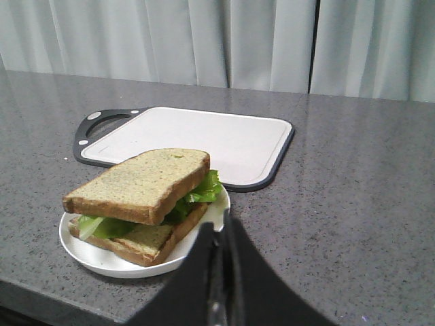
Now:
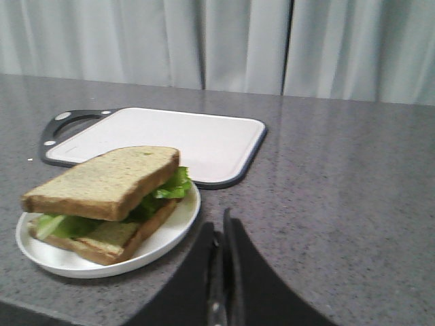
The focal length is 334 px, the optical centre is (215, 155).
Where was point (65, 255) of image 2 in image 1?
[105, 255]
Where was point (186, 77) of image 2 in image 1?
[212, 76]
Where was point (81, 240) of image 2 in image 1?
[119, 240]
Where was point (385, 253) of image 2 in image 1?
[420, 262]
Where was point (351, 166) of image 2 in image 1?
[383, 170]
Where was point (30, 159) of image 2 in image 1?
[66, 158]
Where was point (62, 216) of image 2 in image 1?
[101, 218]
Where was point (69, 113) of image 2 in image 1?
[100, 113]
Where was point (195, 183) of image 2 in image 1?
[224, 185]
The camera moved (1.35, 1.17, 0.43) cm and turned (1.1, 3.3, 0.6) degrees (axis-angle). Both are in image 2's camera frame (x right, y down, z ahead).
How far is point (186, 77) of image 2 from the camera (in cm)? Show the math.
Same point in image 1: (212, 76)
Lens distortion: small
With the camera's turn undone = (212, 76) rotated by (-1.1, -3.3, -0.6) degrees = (192, 83)
Shift in x = 192 - 186 = 6 px, too small to triangulate
Depth by eye ≈ 83.7 cm
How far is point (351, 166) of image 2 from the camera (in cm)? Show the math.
Same point in image 1: (383, 170)
Lens distortion: small
With the camera's turn undone = (383, 170) rotated by (-1.1, -3.3, -0.6) degrees = (360, 174)
Shift in x = 360 - 351 = 9 px, too small to triangulate
Depth by eye ≈ 47.4 cm
